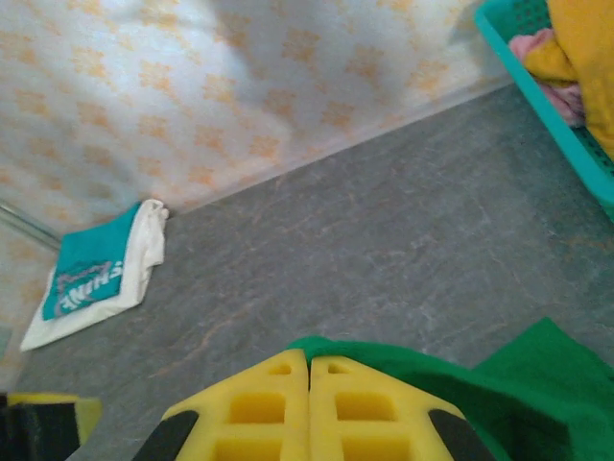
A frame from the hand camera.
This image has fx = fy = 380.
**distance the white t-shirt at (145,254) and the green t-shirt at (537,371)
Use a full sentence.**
The actual distance between the white t-shirt at (145,254) and the green t-shirt at (537,371) is close to 62 centimetres.

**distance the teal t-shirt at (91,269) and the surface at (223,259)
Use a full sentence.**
The actual distance between the teal t-shirt at (91,269) and the surface at (223,259) is close to 30 centimetres.

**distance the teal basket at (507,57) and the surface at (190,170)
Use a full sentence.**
The actual distance between the teal basket at (507,57) and the surface at (190,170) is close to 54 centimetres.

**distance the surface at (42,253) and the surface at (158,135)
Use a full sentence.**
The actual distance between the surface at (42,253) and the surface at (158,135) is close to 45 centimetres.

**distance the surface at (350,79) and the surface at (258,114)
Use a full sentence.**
The actual distance between the surface at (350,79) and the surface at (258,114) is close to 16 centimetres.

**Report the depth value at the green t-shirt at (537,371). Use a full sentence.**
The image puts the green t-shirt at (537,371) at a depth of 30 centimetres.

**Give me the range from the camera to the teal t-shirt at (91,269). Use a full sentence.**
The teal t-shirt at (91,269) has a depth from the camera of 70 centimetres.

